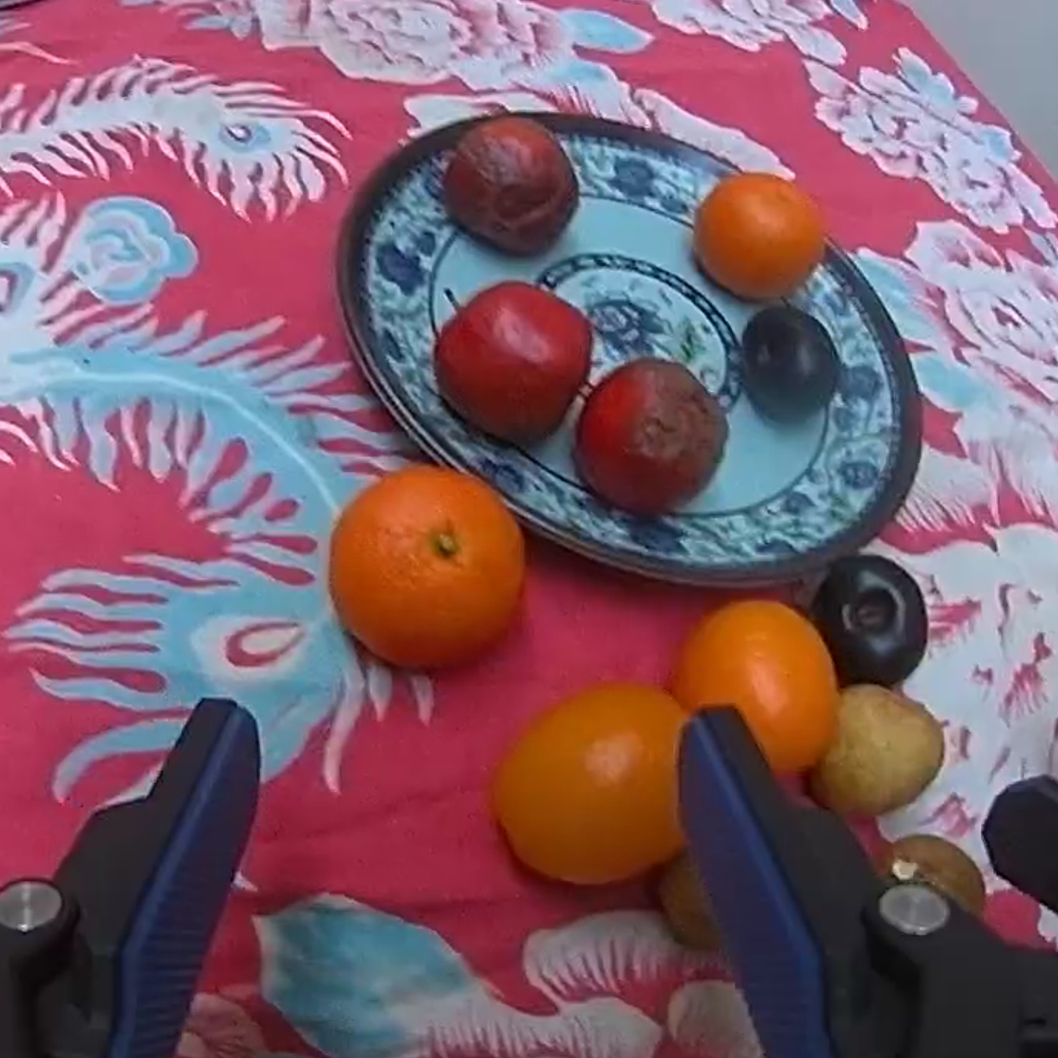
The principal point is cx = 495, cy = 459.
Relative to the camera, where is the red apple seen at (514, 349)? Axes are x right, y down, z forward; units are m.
(0.010, -0.025, 0.177)
